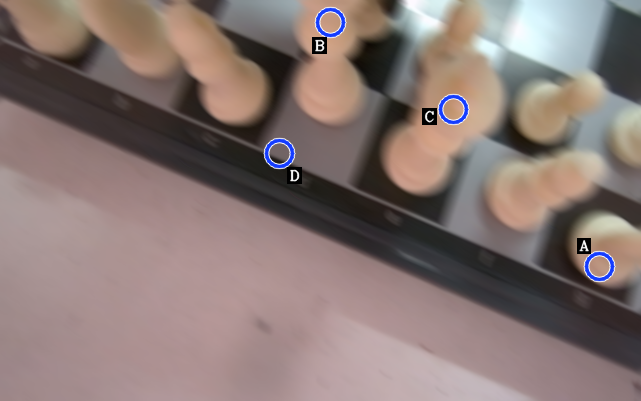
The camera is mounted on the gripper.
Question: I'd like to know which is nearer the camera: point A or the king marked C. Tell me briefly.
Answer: Should be the king marked C.

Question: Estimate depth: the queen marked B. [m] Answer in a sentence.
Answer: I'd estimate 0.067m.

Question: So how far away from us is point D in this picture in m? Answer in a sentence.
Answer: I'd say 0.101m.

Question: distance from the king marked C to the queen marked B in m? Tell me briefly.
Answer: Somewhere around 0.029m.

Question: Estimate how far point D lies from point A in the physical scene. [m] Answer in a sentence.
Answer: It's about 0.089m.

